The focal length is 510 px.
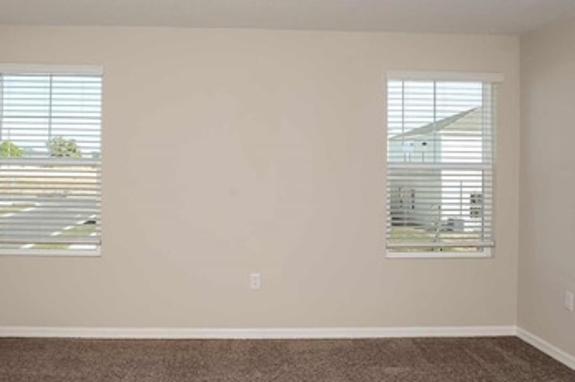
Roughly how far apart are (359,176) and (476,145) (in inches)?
41.5

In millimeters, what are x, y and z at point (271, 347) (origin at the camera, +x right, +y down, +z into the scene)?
(-131, 1191, 3972)

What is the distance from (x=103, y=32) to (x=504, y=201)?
3.57 m

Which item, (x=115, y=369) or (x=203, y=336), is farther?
(x=203, y=336)

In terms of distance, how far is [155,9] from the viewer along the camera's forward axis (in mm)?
3530

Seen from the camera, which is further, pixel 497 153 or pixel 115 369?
pixel 497 153

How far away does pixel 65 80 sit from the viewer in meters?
4.02

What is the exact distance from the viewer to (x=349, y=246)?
427 cm

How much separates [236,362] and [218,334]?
558mm

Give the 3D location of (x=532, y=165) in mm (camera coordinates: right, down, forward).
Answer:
(1948, -212, 4244)

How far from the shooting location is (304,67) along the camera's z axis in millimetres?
4161

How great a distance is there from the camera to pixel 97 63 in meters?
3.98

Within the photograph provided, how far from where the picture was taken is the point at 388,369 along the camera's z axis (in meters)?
3.61

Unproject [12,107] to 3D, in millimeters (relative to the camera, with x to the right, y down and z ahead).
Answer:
(-2222, -677, 3990)

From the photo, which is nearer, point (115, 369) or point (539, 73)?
point (115, 369)

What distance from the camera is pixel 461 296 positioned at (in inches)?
173

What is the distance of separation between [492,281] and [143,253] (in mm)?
2890

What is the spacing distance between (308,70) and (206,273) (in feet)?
6.03

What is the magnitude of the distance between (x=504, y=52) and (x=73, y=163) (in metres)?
3.66

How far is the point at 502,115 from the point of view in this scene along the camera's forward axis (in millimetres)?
4396

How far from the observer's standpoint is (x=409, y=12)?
145 inches
